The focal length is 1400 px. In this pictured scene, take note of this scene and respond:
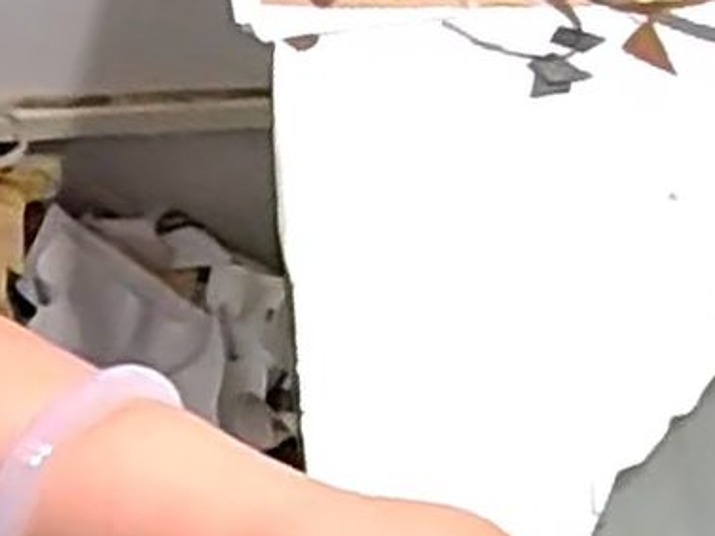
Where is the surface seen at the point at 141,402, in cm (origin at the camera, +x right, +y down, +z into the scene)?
(-5.7, 3.5, 37.8)

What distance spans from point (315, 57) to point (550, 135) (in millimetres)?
108

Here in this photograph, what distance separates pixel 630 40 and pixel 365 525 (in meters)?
0.330

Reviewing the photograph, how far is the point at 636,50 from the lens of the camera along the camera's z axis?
23.80 inches

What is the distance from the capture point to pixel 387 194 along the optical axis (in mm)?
554

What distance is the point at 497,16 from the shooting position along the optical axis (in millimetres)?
613

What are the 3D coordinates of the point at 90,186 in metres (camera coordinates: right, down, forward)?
(-0.211, -0.065, 1.122)

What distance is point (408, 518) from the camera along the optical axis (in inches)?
13.57

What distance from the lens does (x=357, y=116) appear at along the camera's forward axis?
580 mm

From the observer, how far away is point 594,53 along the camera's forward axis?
23.65 inches

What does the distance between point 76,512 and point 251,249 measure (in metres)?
0.811

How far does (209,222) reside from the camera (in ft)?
3.783

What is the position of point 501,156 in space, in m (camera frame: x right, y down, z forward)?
(0.059, -0.046, 0.566)

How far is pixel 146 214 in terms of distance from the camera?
3.694 ft

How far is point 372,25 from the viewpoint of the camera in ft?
2.016

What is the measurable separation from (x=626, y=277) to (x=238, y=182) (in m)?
0.630
